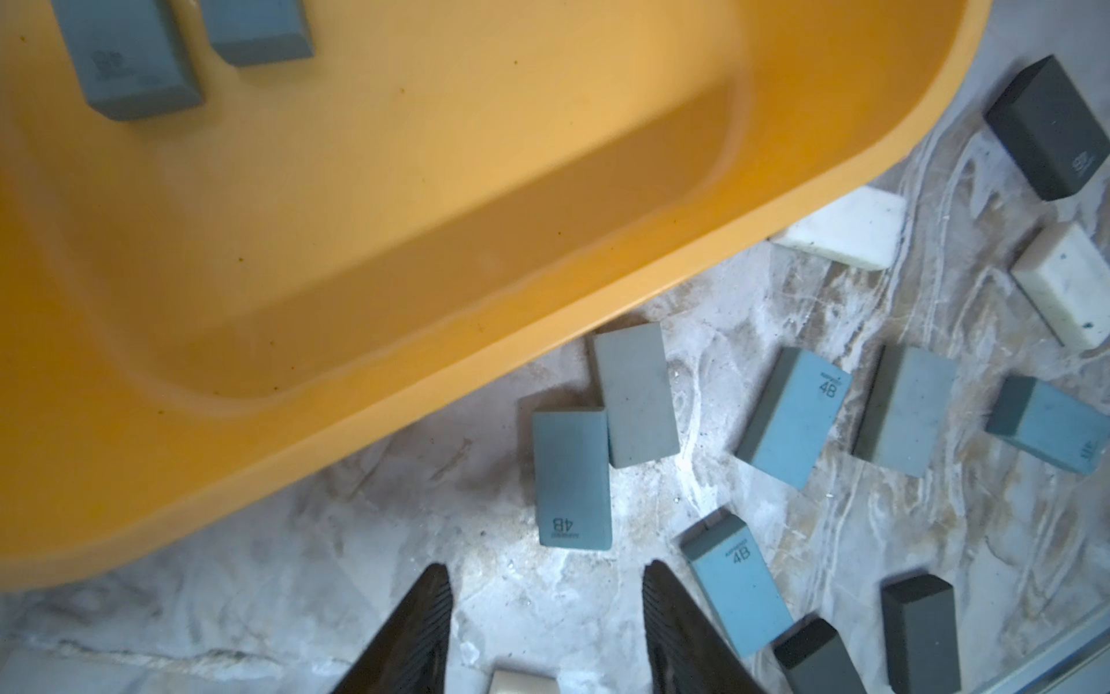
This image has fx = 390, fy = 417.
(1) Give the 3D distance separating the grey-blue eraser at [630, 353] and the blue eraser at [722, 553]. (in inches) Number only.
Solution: 3.0
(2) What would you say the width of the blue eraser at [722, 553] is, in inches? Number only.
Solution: 1.0
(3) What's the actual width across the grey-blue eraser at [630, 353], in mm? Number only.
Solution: 24
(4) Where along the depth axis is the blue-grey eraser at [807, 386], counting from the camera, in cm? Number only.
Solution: 14.0
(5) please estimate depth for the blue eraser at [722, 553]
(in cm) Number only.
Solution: 14.0
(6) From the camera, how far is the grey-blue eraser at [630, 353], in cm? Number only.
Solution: 13.2
